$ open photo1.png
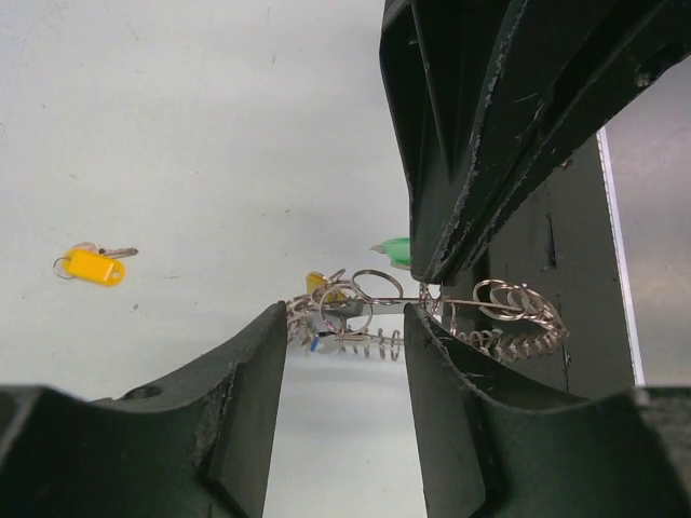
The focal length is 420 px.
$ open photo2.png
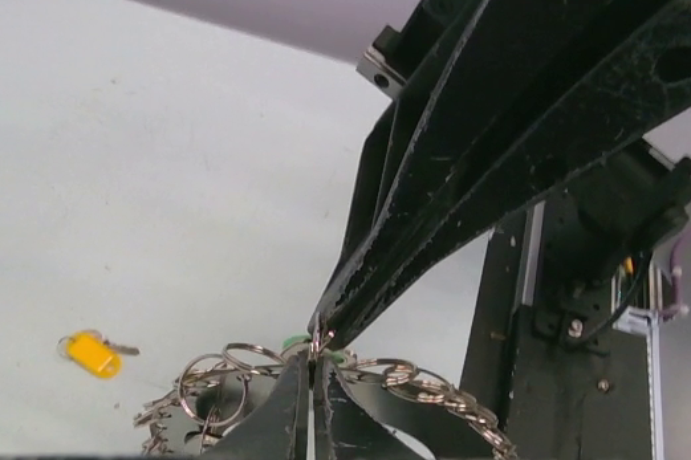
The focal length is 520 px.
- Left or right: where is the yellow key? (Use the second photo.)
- Left
